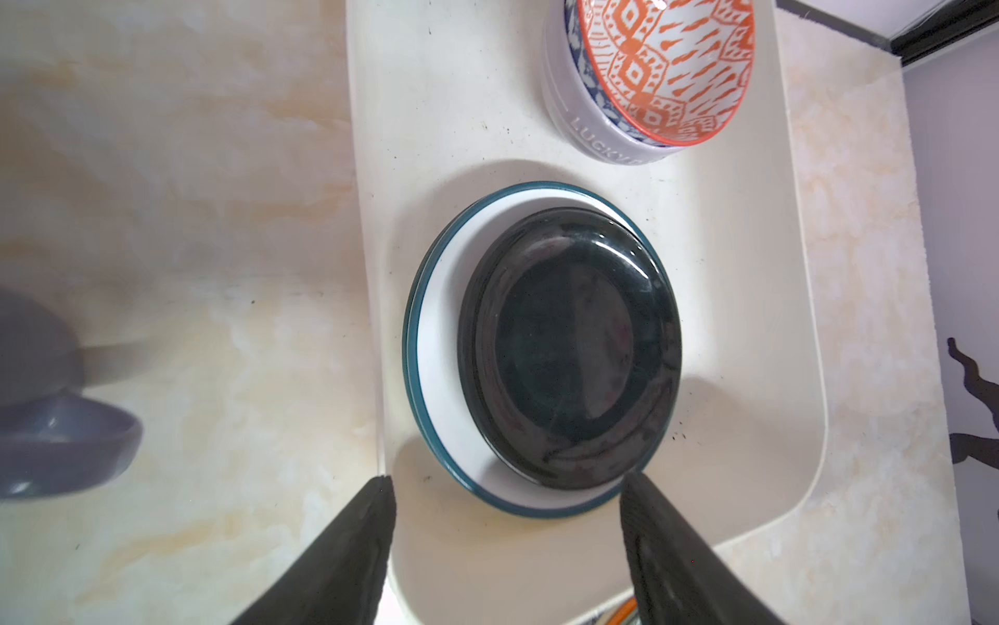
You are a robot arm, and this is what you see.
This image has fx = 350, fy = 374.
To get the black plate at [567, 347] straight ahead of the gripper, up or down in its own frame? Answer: In the end effector's frame, pointing straight at the black plate at [567, 347] requires the gripper to move down.
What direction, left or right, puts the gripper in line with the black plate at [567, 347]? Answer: Looks like right.
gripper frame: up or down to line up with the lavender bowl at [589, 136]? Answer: For pointing at the lavender bowl at [589, 136], the required vertical shift in gripper coordinates is up.
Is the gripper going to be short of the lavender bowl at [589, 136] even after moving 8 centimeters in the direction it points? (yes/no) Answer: yes
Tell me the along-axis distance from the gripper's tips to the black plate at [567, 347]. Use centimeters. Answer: Roughly 12.6 centimeters.
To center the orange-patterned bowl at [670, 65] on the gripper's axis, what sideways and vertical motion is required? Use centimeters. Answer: To line the gripper up with the orange-patterned bowl at [670, 65] in its own frame, it should move 11.5 centimeters to the right and 11.4 centimeters up.
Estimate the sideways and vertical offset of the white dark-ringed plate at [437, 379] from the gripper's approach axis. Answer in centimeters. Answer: Go 3.3 centimeters to the left and 3.1 centimeters down.
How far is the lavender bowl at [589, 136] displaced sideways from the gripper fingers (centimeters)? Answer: 5.2 centimeters to the right or so.
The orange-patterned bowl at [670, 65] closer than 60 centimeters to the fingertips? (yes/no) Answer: yes
